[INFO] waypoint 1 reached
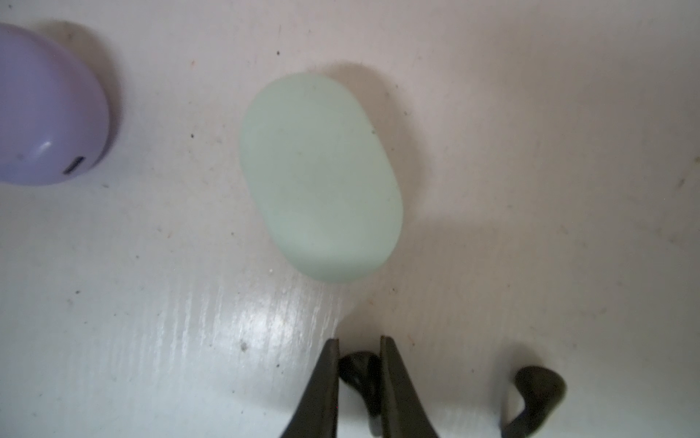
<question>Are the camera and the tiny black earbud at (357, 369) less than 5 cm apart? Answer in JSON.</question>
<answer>{"estimate": false}</answer>
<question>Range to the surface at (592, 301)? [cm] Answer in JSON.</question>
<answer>{"estimate_cm": 9.5}</answer>
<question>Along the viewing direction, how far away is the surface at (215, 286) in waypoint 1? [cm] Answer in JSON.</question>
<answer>{"estimate_cm": 9.6}</answer>
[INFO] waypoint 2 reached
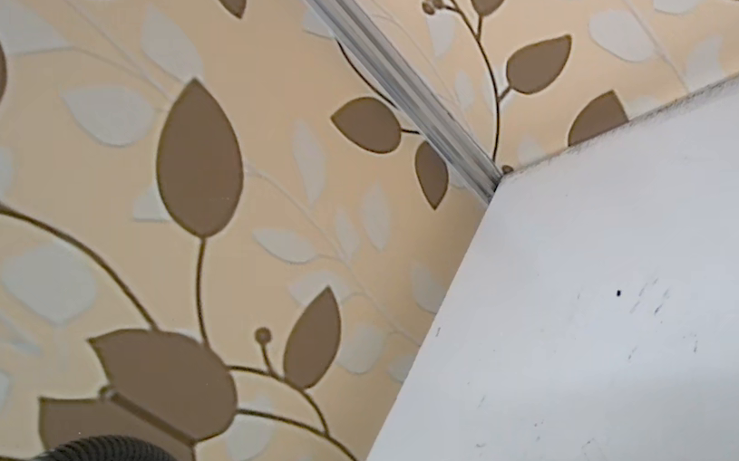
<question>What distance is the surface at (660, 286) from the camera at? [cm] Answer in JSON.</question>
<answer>{"estimate_cm": 44.7}</answer>
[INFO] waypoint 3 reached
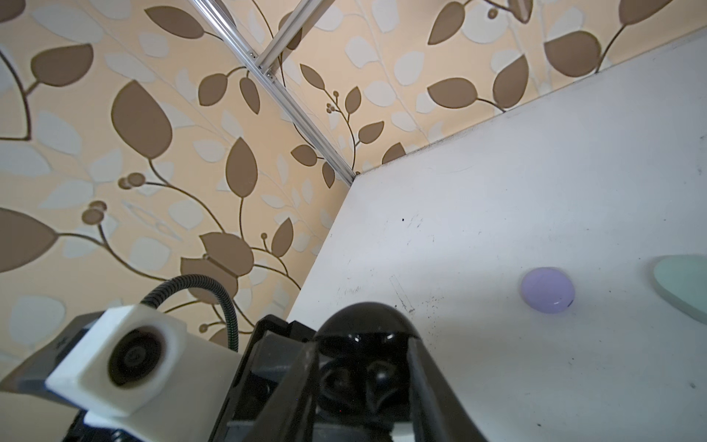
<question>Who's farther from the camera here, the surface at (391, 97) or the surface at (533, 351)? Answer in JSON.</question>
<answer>{"estimate": "surface at (391, 97)"}</answer>
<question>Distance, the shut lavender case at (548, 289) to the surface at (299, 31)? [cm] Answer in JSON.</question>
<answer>{"estimate_cm": 71.2}</answer>
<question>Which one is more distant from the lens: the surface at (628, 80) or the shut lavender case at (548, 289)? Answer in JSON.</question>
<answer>{"estimate": "surface at (628, 80)"}</answer>
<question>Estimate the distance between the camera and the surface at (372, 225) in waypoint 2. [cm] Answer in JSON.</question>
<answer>{"estimate_cm": 78.7}</answer>
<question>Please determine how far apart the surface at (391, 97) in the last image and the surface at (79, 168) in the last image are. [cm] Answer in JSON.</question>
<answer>{"estimate_cm": 65.8}</answer>
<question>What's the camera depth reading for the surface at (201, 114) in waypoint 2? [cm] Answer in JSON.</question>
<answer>{"estimate_cm": 71.2}</answer>
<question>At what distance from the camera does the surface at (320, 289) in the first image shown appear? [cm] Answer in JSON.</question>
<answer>{"estimate_cm": 9.7}</answer>
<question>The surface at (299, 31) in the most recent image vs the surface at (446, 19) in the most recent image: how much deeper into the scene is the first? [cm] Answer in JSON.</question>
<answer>{"estimate_cm": 11.7}</answer>
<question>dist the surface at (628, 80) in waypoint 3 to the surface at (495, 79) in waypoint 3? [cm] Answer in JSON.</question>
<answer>{"estimate_cm": 21.4}</answer>
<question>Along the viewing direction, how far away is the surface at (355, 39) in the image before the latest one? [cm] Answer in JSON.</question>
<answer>{"estimate_cm": 81.9}</answer>
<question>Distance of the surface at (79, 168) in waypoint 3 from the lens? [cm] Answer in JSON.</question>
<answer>{"estimate_cm": 44.4}</answer>
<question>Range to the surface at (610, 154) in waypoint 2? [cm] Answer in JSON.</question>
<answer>{"estimate_cm": 64.4}</answer>
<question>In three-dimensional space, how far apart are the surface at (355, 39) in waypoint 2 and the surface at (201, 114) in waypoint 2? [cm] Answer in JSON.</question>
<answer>{"estimate_cm": 21.8}</answer>
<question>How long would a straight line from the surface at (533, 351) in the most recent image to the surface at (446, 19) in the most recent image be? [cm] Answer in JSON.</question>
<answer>{"estimate_cm": 55.8}</answer>
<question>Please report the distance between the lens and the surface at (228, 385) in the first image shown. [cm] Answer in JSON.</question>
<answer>{"estimate_cm": 9.9}</answer>
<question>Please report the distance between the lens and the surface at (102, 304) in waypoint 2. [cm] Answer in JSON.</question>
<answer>{"estimate_cm": 62.1}</answer>
